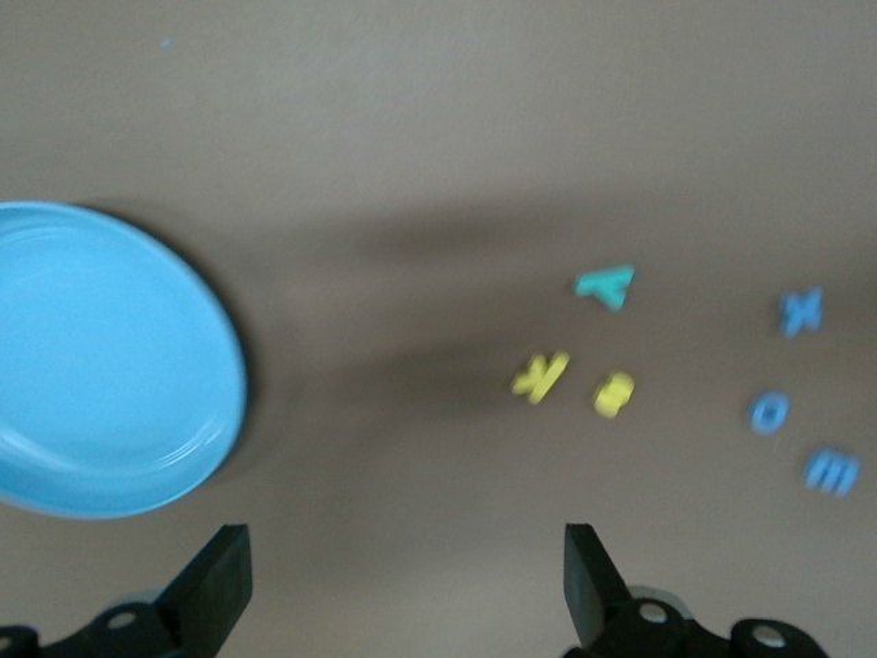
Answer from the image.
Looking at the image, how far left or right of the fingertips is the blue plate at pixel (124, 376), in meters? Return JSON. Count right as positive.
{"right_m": -0.187}

